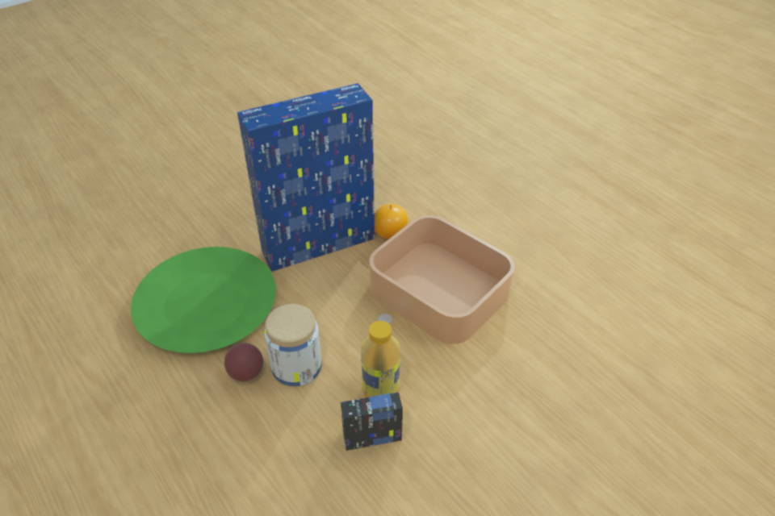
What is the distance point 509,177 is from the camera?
136.3 centimetres

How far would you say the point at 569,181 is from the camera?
4.445ft

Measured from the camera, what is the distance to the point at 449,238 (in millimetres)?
1187

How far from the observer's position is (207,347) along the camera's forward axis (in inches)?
40.96

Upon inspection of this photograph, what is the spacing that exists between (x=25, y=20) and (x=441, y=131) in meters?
1.206

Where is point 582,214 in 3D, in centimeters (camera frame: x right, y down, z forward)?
(36.6, -8.1, 128.4)

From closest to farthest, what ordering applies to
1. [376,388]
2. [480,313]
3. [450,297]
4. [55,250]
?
1. [376,388]
2. [480,313]
3. [450,297]
4. [55,250]

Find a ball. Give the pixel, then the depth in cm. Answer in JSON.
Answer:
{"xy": [244, 362], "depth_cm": 97.9}

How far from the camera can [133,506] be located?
878mm

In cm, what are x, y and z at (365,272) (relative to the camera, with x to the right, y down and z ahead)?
(-3.8, 2.4, 117.7)

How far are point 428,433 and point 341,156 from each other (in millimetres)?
442

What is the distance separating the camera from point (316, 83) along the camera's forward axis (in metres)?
1.616

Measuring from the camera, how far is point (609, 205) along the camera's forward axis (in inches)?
51.36

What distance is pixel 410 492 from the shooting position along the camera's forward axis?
2.931 feet

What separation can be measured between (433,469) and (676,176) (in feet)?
2.683

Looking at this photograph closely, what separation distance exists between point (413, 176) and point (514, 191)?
0.200 m

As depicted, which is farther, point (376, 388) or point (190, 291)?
point (190, 291)

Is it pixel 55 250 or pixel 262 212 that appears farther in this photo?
pixel 55 250

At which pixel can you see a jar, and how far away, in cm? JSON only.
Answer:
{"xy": [293, 344], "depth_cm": 93.9}
